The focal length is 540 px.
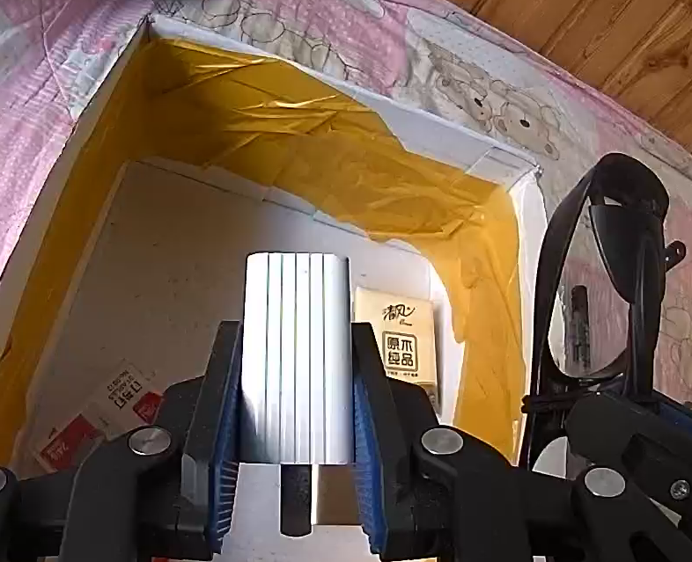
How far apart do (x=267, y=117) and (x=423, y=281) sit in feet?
0.516

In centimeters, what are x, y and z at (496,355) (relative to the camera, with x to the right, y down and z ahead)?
(8.0, 4.1, 27.9)

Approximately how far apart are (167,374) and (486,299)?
181 mm

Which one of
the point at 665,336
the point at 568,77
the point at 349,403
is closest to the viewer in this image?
the point at 349,403

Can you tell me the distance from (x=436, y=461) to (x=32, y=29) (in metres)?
0.386

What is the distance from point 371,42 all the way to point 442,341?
281 mm

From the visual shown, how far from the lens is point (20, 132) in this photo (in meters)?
0.292

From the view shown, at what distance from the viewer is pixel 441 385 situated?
0.321m

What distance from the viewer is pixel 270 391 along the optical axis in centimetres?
10.3

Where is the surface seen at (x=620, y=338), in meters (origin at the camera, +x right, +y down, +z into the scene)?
(0.239, 0.057, 0.429)

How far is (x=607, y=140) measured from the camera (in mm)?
551

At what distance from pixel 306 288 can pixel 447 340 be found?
0.239m

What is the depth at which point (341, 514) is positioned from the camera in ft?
0.779

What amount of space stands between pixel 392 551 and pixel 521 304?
211mm

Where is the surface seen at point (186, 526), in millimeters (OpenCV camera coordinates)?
(-22, 36, 70)

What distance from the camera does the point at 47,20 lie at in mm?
316

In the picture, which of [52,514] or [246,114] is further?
[246,114]

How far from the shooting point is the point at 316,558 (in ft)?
0.880

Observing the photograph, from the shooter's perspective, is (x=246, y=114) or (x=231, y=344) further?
(x=246, y=114)

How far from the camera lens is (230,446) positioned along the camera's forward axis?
0.093 metres

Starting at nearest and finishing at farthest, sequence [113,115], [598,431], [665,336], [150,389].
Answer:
[598,431], [113,115], [150,389], [665,336]

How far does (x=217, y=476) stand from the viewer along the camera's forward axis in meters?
0.080

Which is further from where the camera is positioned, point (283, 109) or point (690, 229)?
point (690, 229)
